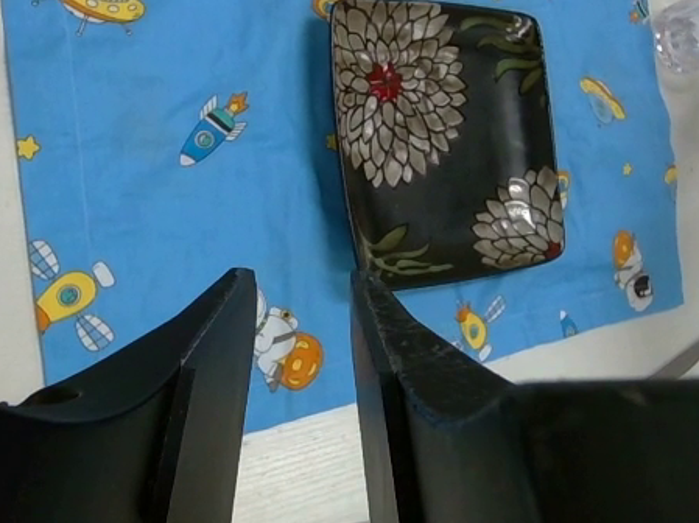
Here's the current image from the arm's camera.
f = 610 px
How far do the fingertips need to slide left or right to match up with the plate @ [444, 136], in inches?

Maybe 3.7 in to the right.

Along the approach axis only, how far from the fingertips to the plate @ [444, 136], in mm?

Roughly 240 mm ahead of the tips.

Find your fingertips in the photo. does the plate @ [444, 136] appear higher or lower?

In the photo, the plate @ [444, 136] appears higher than the fingertips.

